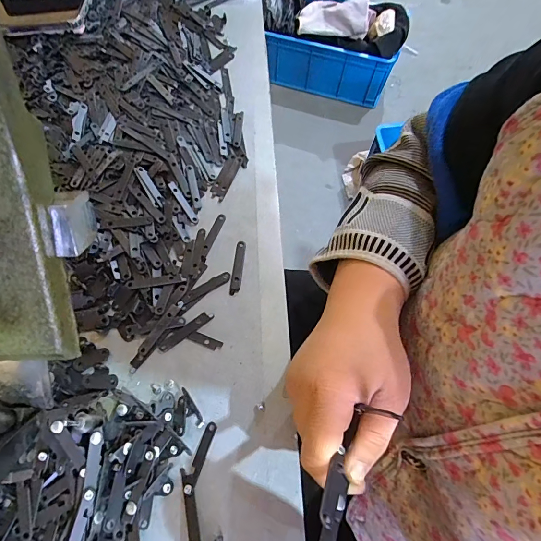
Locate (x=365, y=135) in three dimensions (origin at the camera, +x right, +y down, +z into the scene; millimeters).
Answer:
(385, -557, 1567)

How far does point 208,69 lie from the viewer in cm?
44.4

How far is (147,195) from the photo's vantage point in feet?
1.19

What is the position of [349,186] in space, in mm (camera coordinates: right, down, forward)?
(278, -302, 1369)

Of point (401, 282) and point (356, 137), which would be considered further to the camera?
point (356, 137)

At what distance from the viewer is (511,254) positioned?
0.20 metres

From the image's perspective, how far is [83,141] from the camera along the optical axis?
1.249ft

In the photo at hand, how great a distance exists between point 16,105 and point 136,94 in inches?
13.77

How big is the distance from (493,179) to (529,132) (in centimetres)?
2.7

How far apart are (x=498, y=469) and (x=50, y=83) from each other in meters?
0.54

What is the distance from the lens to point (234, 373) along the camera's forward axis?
30.9cm

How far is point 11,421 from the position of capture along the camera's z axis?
6.41 inches

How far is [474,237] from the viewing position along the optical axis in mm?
223

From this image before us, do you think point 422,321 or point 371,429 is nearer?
point 371,429

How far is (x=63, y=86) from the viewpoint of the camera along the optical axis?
41.4 centimetres

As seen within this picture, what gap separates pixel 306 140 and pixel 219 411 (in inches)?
58.07

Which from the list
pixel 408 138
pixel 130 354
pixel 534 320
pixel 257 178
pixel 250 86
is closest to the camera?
pixel 534 320

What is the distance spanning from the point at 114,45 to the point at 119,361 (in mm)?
384

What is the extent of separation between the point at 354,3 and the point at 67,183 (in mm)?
1391

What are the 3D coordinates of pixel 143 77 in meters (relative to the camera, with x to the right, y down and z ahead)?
(-0.150, -0.226, 0.419)

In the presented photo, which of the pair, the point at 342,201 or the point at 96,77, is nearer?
the point at 96,77

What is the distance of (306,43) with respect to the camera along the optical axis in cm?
137.5

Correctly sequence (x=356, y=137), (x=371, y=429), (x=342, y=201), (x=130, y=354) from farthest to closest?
1. (x=356, y=137)
2. (x=342, y=201)
3. (x=130, y=354)
4. (x=371, y=429)
